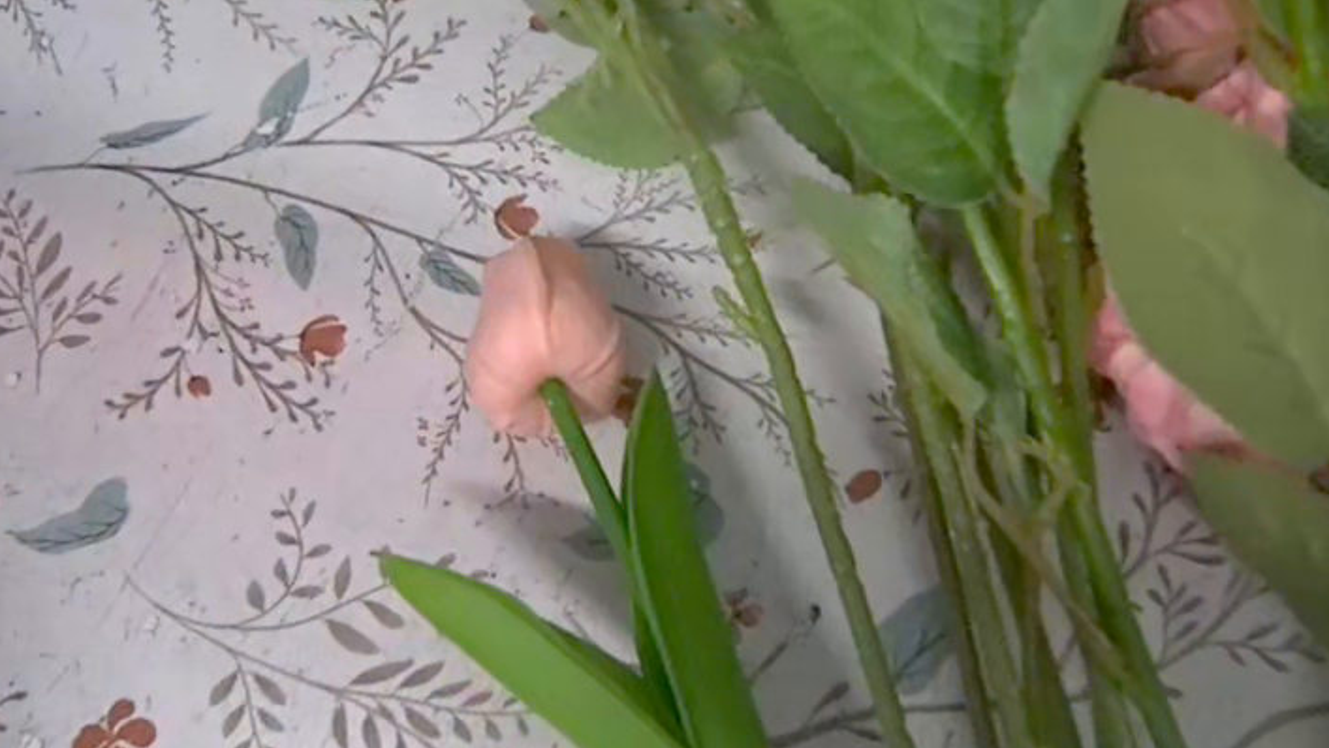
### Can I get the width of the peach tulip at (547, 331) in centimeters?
3.2 centimetres

